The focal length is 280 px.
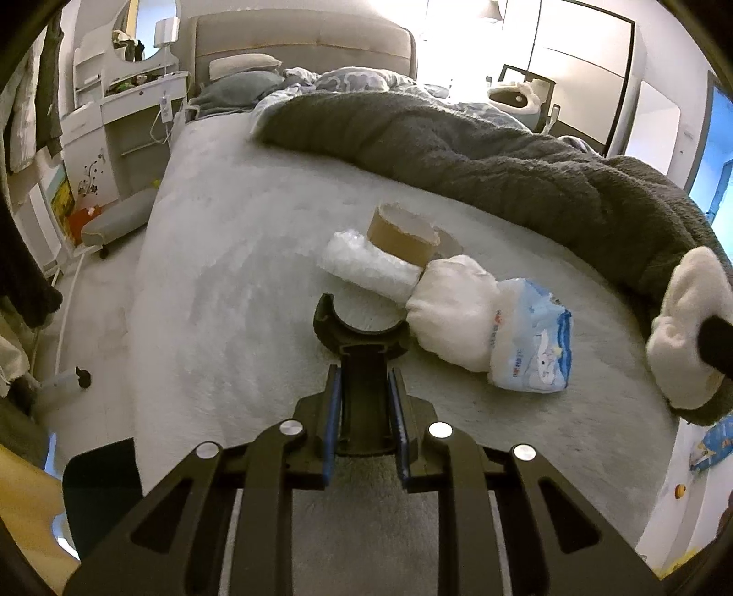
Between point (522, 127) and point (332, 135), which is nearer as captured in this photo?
point (332, 135)

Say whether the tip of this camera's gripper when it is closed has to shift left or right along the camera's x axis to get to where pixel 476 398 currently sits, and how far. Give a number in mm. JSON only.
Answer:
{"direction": "right", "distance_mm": 61}

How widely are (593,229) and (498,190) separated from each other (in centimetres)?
12.2

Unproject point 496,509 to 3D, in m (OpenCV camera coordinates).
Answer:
(0.056, 0.088, 0.086)

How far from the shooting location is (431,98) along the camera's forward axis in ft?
3.48

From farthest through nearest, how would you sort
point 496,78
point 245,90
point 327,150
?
point 496,78 > point 245,90 > point 327,150

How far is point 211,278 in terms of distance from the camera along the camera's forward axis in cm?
18.4

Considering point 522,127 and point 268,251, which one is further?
point 522,127

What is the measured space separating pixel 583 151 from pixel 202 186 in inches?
35.02

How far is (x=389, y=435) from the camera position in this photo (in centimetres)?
10.1

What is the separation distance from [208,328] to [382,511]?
0.457ft

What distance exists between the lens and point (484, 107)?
940 mm

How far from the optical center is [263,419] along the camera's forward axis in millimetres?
121

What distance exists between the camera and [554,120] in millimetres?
1293

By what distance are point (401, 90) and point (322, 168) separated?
4.420ft

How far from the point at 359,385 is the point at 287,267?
11.7 centimetres

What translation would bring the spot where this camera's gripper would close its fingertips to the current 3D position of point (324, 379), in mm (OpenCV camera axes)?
(-20, 4, 9)

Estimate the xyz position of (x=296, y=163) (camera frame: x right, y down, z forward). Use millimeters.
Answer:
(-94, -194, 350)

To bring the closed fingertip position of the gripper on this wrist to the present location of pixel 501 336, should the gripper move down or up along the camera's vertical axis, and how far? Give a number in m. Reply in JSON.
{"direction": "up", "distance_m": 0.019}

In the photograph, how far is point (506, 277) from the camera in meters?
0.22

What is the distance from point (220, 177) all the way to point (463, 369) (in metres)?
0.37

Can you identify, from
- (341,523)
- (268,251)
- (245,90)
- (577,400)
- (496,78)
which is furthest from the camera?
(496,78)

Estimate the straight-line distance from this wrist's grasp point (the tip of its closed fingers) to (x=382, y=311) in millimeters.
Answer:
56

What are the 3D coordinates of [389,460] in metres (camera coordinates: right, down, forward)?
(0.011, 0.070, 0.113)

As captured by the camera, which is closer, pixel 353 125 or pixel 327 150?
pixel 353 125

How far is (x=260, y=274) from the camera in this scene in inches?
7.47

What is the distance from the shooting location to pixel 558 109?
1.23m
